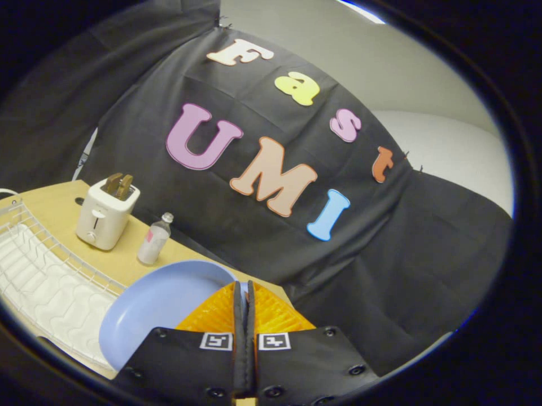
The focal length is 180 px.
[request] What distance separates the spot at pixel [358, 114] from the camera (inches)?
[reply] 37 inches
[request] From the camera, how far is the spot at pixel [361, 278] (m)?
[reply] 0.96 metres
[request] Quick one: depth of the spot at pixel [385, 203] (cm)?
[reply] 106 centimetres
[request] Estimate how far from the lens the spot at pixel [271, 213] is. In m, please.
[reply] 0.87 metres
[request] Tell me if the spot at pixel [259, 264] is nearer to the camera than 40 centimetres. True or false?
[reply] false
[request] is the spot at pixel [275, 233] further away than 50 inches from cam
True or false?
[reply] false
